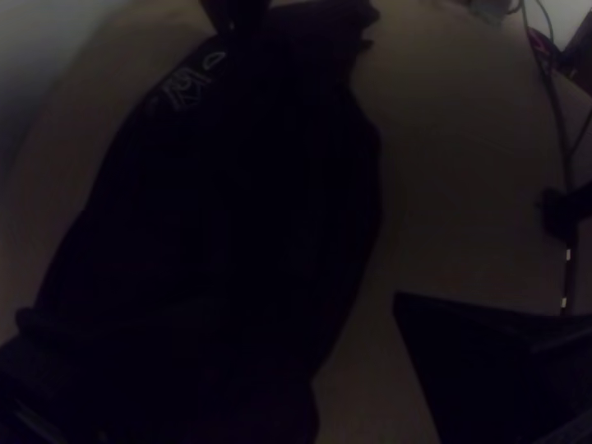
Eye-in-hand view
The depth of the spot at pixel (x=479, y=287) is 18.0 cm.
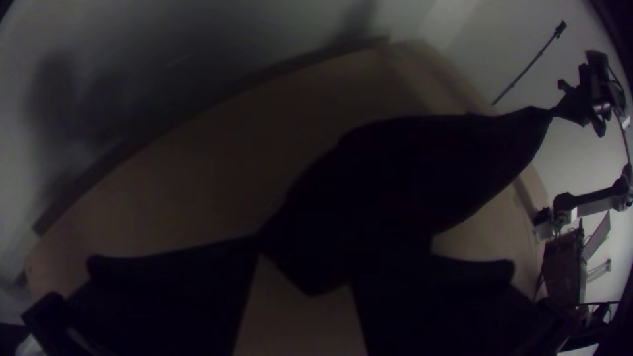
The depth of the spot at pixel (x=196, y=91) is 37.9 cm.
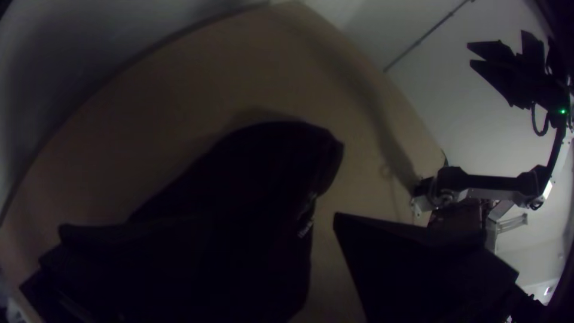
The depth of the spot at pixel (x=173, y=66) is 34.5 cm.
